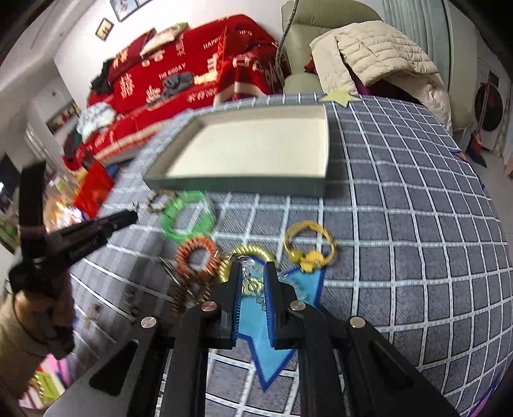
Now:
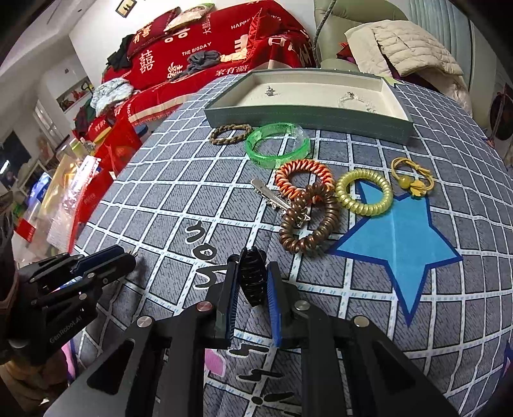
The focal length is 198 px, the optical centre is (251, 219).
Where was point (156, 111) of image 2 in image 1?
[137, 139]
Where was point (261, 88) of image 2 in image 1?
[202, 134]
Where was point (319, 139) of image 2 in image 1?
[227, 206]
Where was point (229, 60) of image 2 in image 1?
[202, 81]
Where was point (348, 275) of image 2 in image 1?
hidden
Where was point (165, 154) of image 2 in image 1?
hidden
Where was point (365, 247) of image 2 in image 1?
hidden
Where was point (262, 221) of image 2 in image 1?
[166, 293]
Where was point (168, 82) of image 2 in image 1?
[146, 109]
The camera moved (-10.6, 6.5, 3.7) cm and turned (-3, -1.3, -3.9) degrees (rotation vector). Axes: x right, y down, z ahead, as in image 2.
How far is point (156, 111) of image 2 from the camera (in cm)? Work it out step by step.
Same point in image 1: (137, 139)
Lens distortion: too large to triangulate
Estimated depth ≈ 119.0 cm
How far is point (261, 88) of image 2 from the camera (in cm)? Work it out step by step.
Same point in image 1: (202, 134)
Lens distortion: too large to triangulate
Estimated depth ≈ 34.8 cm
